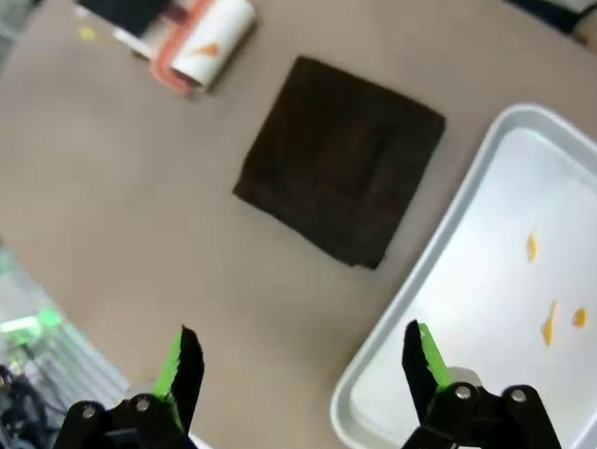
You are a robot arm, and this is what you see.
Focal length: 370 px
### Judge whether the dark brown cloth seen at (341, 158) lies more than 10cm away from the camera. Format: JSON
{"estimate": true}

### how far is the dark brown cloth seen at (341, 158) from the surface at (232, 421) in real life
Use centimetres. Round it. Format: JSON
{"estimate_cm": 29}

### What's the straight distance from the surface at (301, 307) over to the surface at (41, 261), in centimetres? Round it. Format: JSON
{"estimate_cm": 37}

